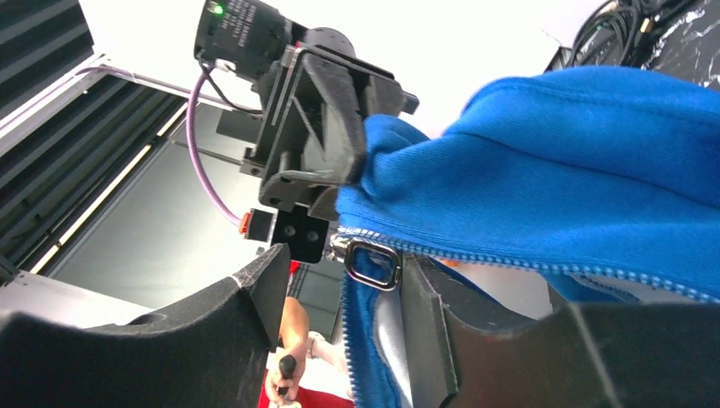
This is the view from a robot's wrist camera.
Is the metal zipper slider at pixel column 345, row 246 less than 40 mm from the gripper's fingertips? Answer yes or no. Yes
